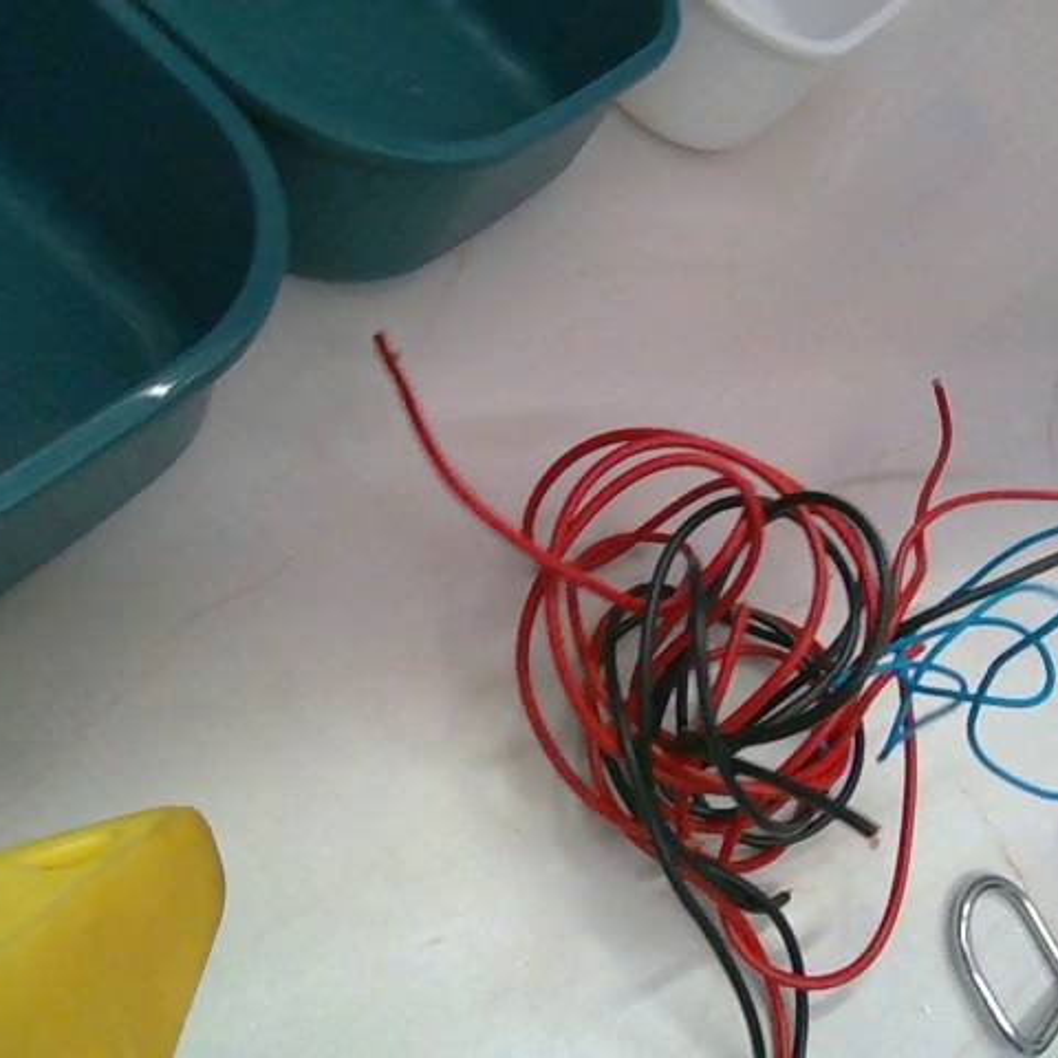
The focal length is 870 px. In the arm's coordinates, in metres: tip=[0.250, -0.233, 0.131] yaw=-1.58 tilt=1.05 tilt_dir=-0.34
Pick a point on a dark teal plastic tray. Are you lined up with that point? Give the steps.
Dark teal plastic tray: pixel (109, 221)
Where the gripper would land if it went straight down: (383, 930)
Error right in the image ≈ -0.089 m
Error up in the image ≈ 0.146 m
Image right, in the arm's axes = (cos(yaw), sin(yaw)) = (cos(-1.58), sin(-1.58)) = (-0.009, -1.000)
Image up, in the arm's axes = (-sin(yaw), cos(yaw)) = (1.000, -0.009)
Move = error right * image right + error up * image up = -0.089 * (-0.009, -1.000) + 0.146 * (1.000, -0.009) = (0.147, 0.088) m
New position = tip + move = (0.250, -0.233) + (0.147, 0.088) = (0.397, -0.145) m
Length of the move = sqrt(0.147^2 + 0.088^2) = 0.171 m
Lined up (within 0.02 m)? 0.171 >= 0.02, so no
